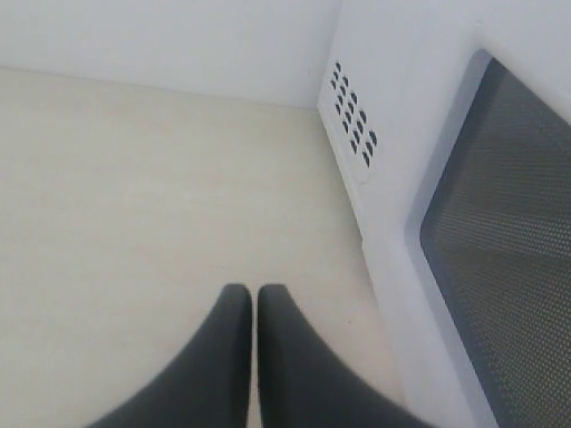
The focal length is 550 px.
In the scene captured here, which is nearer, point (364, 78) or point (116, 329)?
point (116, 329)

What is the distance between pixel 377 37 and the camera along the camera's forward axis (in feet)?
1.562

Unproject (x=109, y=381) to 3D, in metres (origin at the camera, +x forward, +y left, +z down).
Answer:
(0.314, 0.101, 0.096)

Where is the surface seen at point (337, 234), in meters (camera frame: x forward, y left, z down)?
(0.477, -0.045, 0.018)

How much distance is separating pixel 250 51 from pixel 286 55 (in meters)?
0.042

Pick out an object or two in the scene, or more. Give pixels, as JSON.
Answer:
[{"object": "door", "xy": [529, 272]}]

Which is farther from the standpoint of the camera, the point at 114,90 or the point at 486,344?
the point at 114,90

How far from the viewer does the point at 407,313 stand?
359 mm

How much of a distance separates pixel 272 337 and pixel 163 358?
26.5 cm

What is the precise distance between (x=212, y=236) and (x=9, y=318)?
0.161 meters

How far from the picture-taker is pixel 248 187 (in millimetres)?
513

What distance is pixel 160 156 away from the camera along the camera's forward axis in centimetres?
53.0

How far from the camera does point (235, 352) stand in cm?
8.4

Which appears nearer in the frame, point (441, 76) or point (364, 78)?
point (441, 76)

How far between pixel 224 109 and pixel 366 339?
361mm

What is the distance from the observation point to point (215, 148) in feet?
1.848

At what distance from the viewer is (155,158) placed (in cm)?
52.5

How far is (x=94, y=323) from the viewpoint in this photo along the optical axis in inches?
13.62
